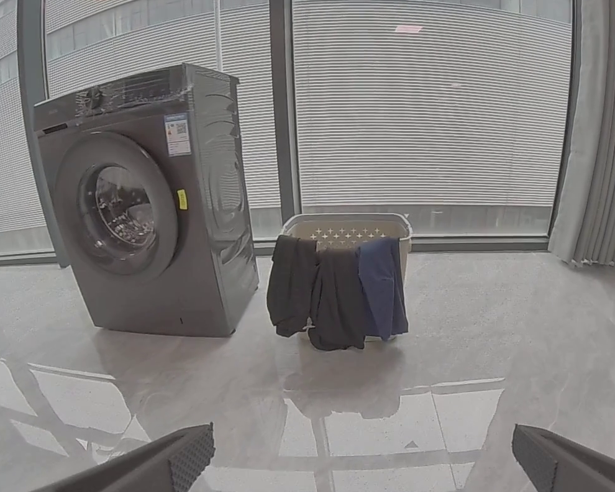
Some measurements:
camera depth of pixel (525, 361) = 31.5 in
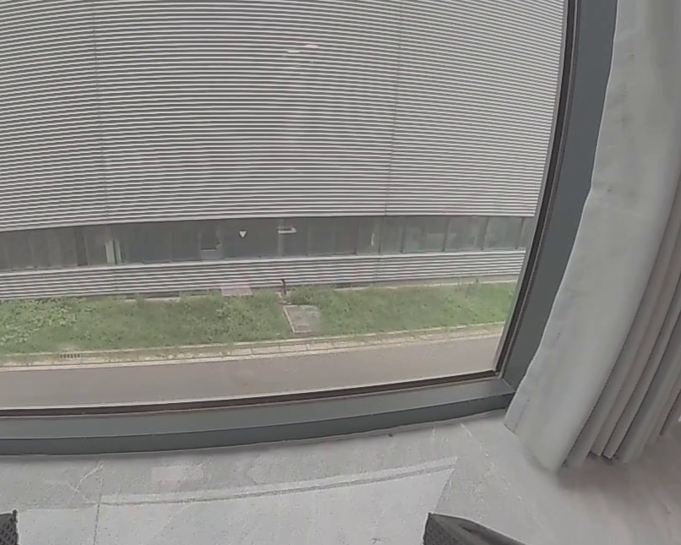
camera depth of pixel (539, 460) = 36.8 in
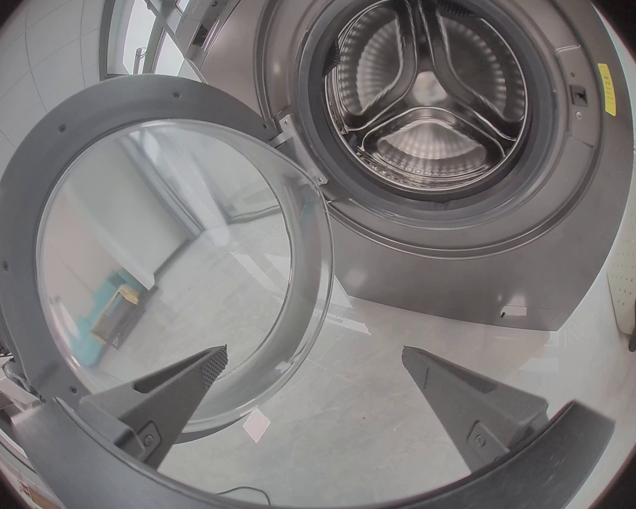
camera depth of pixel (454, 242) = 10.2 in
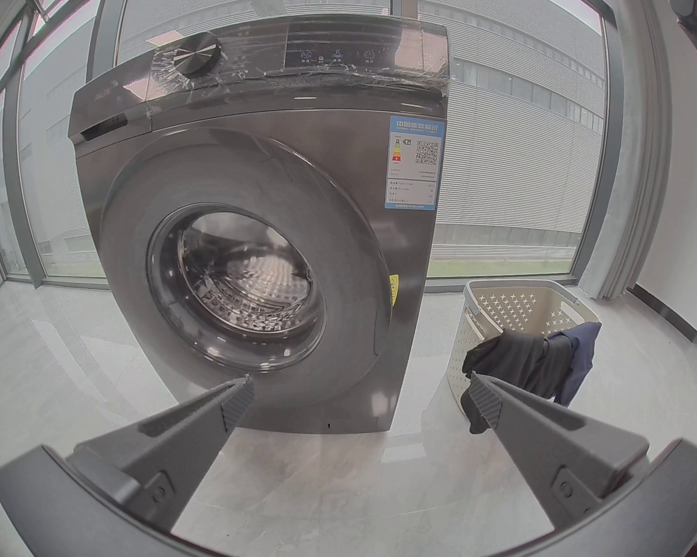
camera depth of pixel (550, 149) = 35.8 in
